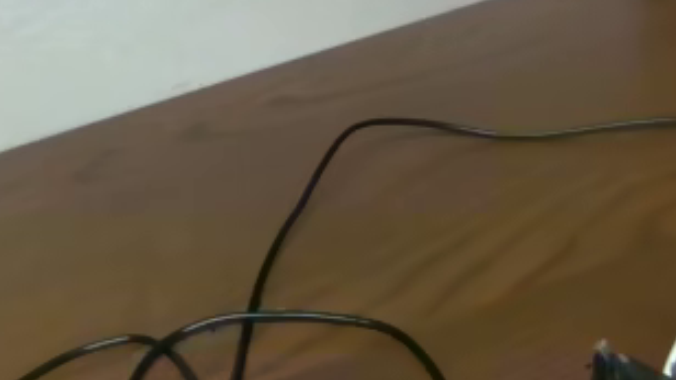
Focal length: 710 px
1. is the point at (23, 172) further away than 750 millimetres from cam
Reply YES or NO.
NO.
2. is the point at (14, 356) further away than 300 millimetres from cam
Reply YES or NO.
YES.
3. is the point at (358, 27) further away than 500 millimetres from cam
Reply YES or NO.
YES.
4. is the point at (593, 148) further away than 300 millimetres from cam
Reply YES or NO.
YES.
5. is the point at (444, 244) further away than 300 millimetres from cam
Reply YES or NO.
YES.
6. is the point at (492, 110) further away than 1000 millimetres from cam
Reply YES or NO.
NO.
